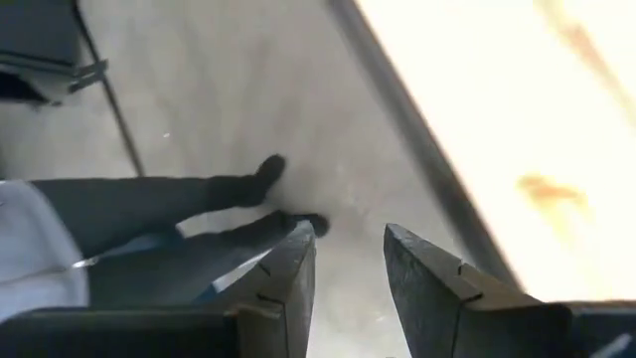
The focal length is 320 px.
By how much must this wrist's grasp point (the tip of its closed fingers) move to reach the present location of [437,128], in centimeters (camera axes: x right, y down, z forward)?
(6.4, -5.2, 10.3)

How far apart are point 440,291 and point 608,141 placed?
171mm

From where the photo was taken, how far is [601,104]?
0.171 m

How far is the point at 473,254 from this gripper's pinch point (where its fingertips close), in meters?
0.134

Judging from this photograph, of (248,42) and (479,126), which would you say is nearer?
(479,126)

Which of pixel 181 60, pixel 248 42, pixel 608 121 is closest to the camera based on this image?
pixel 608 121

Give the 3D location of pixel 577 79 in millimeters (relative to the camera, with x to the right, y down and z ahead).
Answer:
(138, -55, 175)

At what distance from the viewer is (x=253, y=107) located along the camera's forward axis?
1285 mm

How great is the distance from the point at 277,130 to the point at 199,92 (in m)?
0.483

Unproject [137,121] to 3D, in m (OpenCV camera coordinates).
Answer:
(-0.990, -0.305, 1.691)

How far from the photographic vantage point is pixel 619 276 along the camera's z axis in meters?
0.173

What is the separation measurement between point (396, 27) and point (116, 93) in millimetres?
1995

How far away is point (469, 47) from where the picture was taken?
0.654 feet

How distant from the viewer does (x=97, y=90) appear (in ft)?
6.114

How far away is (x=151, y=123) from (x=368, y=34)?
5.536 ft

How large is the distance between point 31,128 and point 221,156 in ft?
6.442

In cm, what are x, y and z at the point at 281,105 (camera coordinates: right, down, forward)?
(-16.2, -27.6, 121.1)

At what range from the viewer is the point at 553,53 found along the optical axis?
17.9cm

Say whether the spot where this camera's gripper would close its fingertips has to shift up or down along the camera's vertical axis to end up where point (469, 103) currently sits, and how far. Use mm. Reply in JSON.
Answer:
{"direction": "up", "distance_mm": 66}

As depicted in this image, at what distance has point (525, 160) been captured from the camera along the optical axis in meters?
0.190

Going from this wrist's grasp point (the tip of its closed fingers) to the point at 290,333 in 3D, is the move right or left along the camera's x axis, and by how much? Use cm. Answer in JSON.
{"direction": "left", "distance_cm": 1.7}

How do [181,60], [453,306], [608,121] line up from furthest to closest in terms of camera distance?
[181,60], [608,121], [453,306]

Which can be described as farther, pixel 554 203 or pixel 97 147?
pixel 97 147

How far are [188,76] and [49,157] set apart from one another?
1.549 m

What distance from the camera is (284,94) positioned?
1.200 m

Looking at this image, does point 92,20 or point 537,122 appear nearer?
point 537,122

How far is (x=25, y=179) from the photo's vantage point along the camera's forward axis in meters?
2.454
